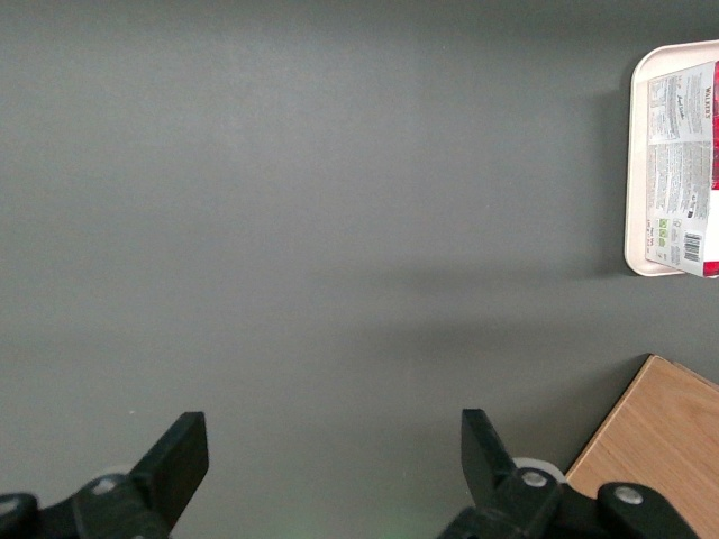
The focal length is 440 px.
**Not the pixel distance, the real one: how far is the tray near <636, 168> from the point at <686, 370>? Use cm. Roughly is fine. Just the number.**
26

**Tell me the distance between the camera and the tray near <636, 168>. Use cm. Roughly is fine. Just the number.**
52

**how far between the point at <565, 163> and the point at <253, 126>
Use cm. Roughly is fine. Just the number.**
37

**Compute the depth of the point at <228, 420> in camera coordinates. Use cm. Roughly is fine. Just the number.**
60

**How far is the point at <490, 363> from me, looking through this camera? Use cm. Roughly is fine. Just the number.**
58

